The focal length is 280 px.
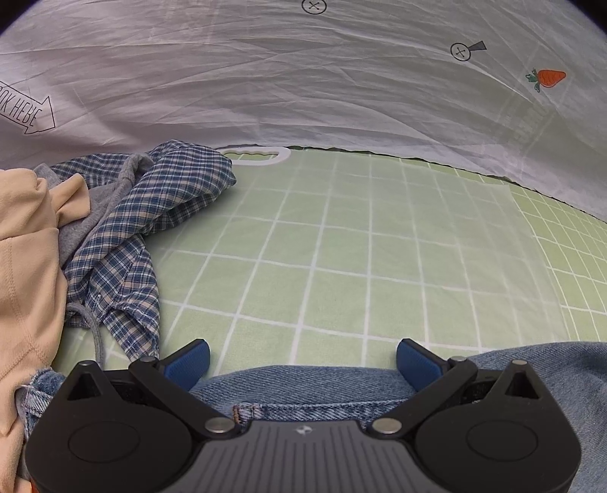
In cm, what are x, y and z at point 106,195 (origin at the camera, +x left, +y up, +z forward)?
(19.6, 8.1, 22.4)

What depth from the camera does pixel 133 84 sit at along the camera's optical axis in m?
0.254

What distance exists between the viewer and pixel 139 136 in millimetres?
303

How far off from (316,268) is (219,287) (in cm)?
6.8

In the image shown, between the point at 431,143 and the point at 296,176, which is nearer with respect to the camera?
the point at 296,176

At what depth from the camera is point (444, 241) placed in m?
0.219

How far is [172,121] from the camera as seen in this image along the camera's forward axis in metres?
0.303

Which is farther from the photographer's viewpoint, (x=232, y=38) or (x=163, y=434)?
(x=232, y=38)

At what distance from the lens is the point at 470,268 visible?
19.8 cm

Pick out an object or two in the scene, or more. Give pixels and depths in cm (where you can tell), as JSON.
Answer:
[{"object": "plaid shirt", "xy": [152, 212], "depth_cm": 18.8}, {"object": "beige garment", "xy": [27, 266]}, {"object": "grey drawstring", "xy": [95, 334], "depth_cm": 14.6}]

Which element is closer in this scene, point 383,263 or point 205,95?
point 383,263

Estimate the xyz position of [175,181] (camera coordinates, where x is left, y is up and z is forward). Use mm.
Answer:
(104, 77, 205)

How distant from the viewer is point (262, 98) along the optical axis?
1.005 ft

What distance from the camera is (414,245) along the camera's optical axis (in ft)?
0.703

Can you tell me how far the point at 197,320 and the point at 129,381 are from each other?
3.60 inches

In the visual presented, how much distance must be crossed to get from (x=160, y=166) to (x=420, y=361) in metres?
0.242

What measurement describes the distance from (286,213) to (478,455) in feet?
0.733

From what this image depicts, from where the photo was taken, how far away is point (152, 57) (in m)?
0.240
